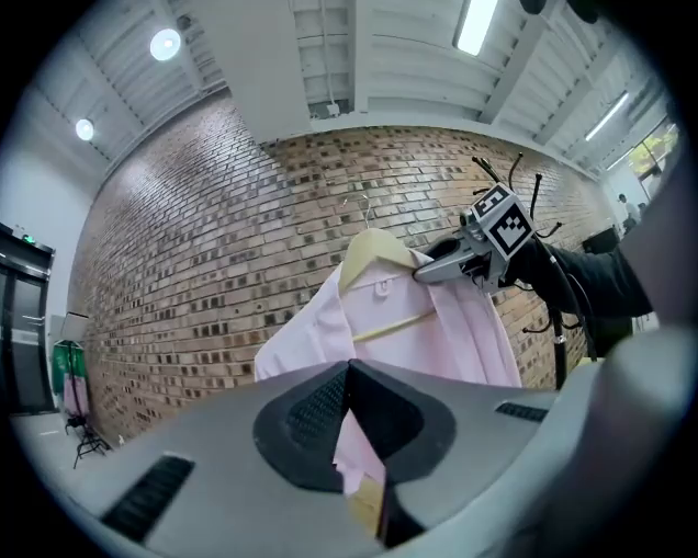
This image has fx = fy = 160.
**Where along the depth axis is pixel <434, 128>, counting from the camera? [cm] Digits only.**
101.3

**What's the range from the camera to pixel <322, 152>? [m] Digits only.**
0.910

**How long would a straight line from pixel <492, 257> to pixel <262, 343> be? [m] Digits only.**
0.810

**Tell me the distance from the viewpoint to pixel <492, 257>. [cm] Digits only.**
19.9

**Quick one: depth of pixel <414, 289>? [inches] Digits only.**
10.7

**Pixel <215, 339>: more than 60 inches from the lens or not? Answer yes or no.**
No

